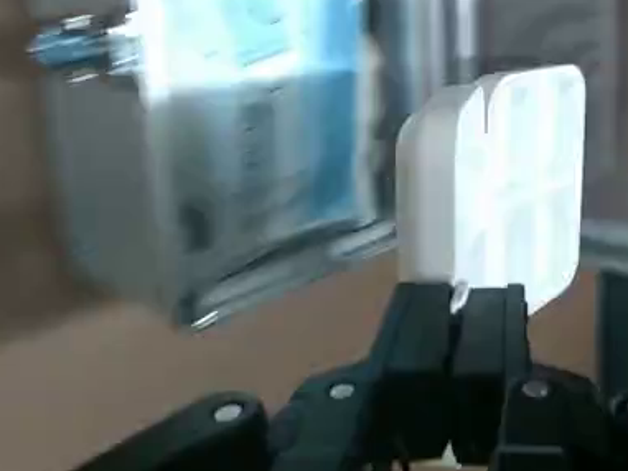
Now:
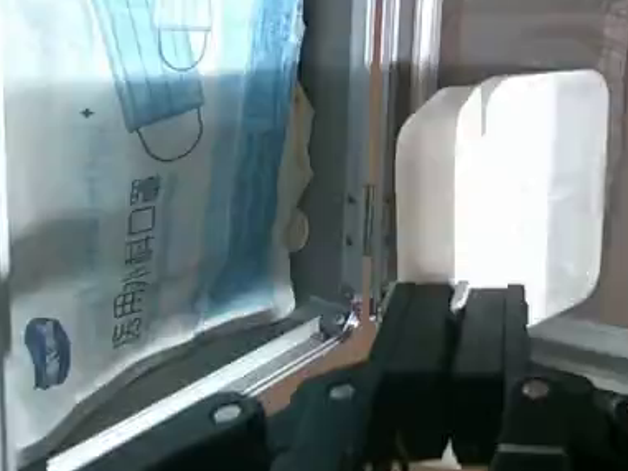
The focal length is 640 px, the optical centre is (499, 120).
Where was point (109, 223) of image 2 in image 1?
[228, 138]
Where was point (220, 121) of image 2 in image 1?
[305, 60]
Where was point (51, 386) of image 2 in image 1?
[199, 251]
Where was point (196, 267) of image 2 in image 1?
[296, 178]
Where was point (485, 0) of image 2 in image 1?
out of view
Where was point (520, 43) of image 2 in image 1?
out of view
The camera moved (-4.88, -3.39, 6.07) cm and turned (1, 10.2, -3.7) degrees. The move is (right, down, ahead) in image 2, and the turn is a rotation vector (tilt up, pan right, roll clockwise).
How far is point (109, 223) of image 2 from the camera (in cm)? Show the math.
In image 1: (228, 138)
Lens distortion: small
With the camera's turn undone = (228, 138) rotated by (-1, -10.2, 3.7) degrees = (80, 128)
Disparity in y = 128 - 223 = -95 px
Pixels from centre = 128 - 120 = 8 px
Depth = (focal length · move down - pixels from centre · move ahead) / disparity = (640 · (-3.39) - 8 · 6.07) / (-95) = (-2169.6 - 48.56) / (-95) = -2218.16 / (-95) = 23.3 cm
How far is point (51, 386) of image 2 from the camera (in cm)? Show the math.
In image 1: (199, 251)
Lens distortion: small
With the camera's turn undone = (199, 251) rotated by (-1, -10.2, 3.7) degrees = (35, 252)
Disparity in y = 252 - 386 = -134 px
Pixels from centre = 252 - 120 = 132 px
Depth = (focal length · move down - pixels from centre · move ahead) / disparity = (640 · (-3.39) - 132 · 6.07) / (-134) = (-2169.6 - 801.24) / (-134) = -2970.84 / (-134) = 22.2 cm
